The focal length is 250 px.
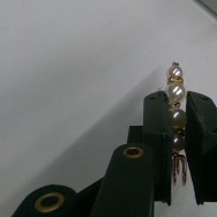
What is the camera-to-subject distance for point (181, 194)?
11.3 cm

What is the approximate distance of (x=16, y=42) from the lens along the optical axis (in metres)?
0.145

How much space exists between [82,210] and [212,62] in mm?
122

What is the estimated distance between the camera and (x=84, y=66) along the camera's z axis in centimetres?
14.2

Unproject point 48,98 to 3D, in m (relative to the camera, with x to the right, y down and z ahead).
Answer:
(-0.029, -0.005, 0.133)

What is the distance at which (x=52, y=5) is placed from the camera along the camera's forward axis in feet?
0.511

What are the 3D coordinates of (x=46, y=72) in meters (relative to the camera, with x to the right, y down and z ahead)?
(-0.032, -0.019, 0.139)

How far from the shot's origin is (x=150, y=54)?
0.483ft

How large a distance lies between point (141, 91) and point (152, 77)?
0.038 ft

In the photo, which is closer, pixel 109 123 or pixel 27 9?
pixel 109 123

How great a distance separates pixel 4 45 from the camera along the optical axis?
14.3 cm

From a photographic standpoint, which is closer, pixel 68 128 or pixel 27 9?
pixel 68 128

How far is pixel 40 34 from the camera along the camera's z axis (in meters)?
0.147

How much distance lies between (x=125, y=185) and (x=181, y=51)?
4.44 inches

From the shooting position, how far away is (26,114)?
0.129 metres

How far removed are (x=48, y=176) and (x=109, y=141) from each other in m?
0.031

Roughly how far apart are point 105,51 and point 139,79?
2.5cm

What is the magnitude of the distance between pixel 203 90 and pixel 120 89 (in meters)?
0.049

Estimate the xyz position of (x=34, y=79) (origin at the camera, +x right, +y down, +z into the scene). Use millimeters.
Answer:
(-37, -15, 137)

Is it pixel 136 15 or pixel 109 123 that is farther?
pixel 136 15

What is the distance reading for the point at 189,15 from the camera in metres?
0.161
